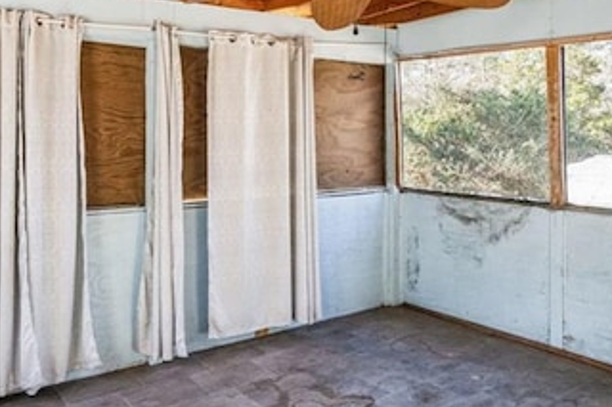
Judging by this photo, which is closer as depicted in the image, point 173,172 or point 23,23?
point 23,23

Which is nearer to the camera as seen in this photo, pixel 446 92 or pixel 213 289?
pixel 213 289

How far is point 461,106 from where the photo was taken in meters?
4.61

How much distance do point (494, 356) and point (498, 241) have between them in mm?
833

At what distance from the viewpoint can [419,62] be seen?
192 inches

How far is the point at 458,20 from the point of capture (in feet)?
14.7

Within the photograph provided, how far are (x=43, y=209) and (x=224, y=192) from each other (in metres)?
1.20

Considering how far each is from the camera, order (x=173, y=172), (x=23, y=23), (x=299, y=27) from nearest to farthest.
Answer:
1. (x=23, y=23)
2. (x=173, y=172)
3. (x=299, y=27)

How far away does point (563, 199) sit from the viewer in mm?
4014

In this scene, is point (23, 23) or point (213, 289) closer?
point (23, 23)

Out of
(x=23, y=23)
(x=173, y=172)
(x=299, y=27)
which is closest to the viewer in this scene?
(x=23, y=23)

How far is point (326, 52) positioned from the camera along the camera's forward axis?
462 centimetres

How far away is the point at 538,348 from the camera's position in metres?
4.15

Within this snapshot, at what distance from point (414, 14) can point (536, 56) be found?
3.43 ft

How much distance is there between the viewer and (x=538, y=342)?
4.18 m

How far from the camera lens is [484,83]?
4418 mm

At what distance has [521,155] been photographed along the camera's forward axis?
4.24 meters

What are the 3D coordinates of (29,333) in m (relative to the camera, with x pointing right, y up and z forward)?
(-1.58, -0.73, 3.22)

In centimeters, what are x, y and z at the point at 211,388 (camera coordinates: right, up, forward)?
(-58, -110, 348)

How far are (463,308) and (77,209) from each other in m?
2.99

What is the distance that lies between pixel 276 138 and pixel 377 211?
4.29 feet

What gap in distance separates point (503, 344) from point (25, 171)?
339 centimetres

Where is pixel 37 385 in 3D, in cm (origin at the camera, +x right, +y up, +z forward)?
(-154, -103, 325)
